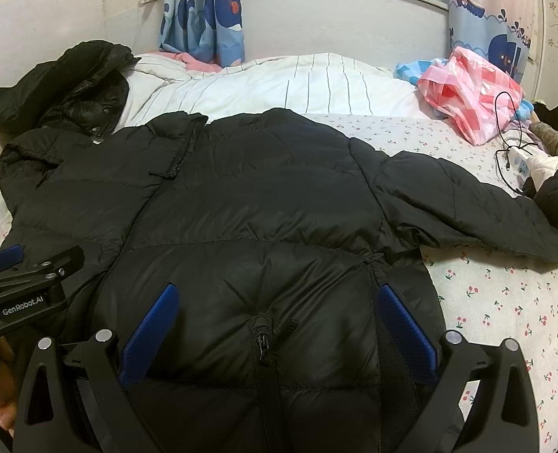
Q1. How far away does point x=249, y=339 sit from the point where this was shot?
A1. roughly 5.7 inches

Q2. please estimate depth for point x=222, y=145
A2. roughly 12.0 inches

Q3. In this photo, does point x=398, y=320 lie less than 1.9 inches from the point the shot was taken from? Yes or no?
A3. no

Q4. How far off is point x=277, y=367 from whoever took this picture?
A4. roughly 5.4 inches

Q5. How far is point x=196, y=276 from me, looking through this camera?
A5. roughly 6.1 inches

Q6. How do point x=258, y=370 and point x=242, y=167 compare, which is closer to the camera?
A6. point x=258, y=370

Q7. Can you estimate how far point x=242, y=167 is from point x=249, y=339?
A7. roughly 7.2 inches

